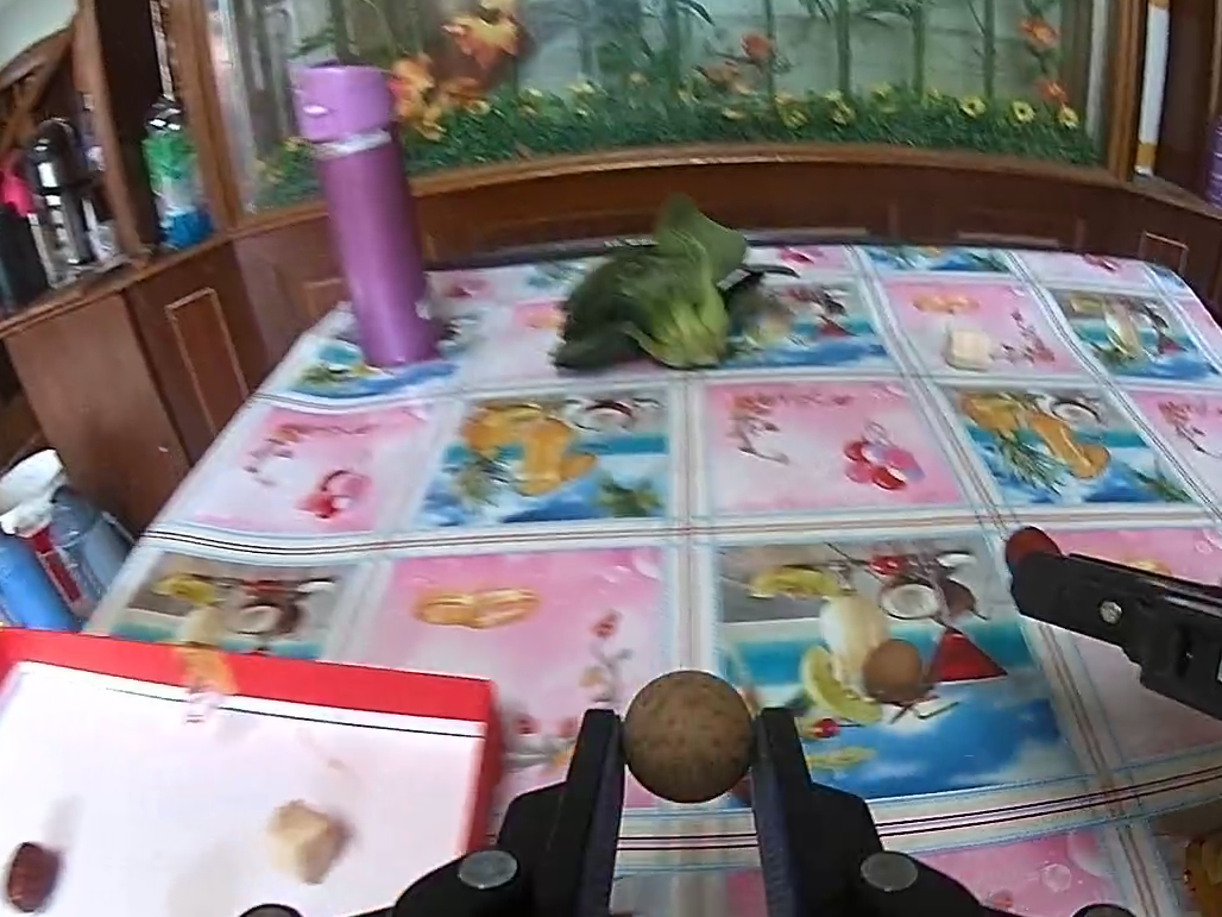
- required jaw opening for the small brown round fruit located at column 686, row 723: 2.1 cm
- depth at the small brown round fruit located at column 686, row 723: 11.3 cm
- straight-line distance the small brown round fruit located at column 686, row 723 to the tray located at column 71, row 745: 28.4 cm
